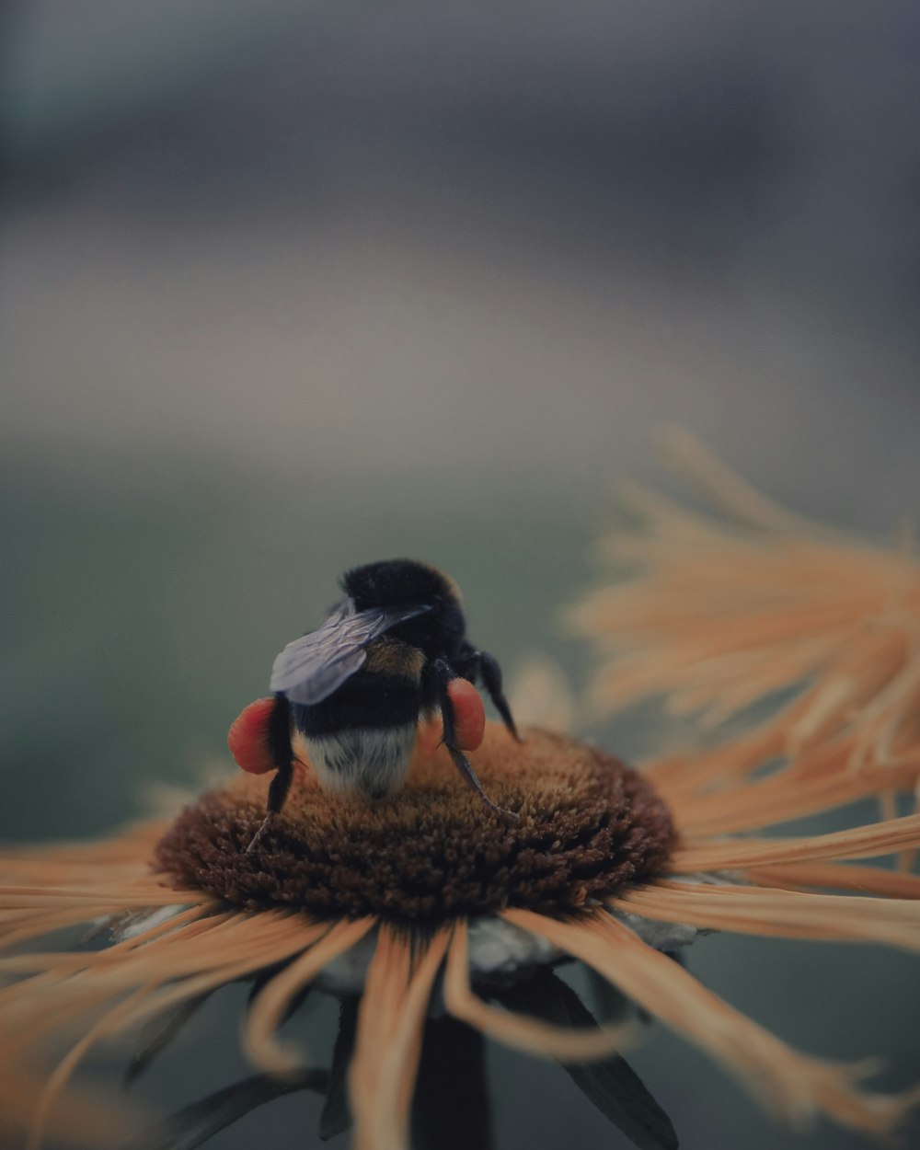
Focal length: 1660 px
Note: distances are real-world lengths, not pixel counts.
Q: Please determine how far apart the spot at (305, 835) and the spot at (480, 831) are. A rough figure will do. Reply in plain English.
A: Somewhere around 1 cm.
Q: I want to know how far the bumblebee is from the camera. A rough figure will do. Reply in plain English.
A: 11 cm.
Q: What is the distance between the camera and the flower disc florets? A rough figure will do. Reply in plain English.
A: It's about 10 cm away.
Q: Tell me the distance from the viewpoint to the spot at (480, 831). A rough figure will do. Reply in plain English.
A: Approximately 10 cm.
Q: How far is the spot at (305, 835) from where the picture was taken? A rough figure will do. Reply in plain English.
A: About 10 cm.
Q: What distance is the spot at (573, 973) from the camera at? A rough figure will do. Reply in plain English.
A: Roughly 10 cm.
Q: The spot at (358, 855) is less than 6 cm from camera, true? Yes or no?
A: No.
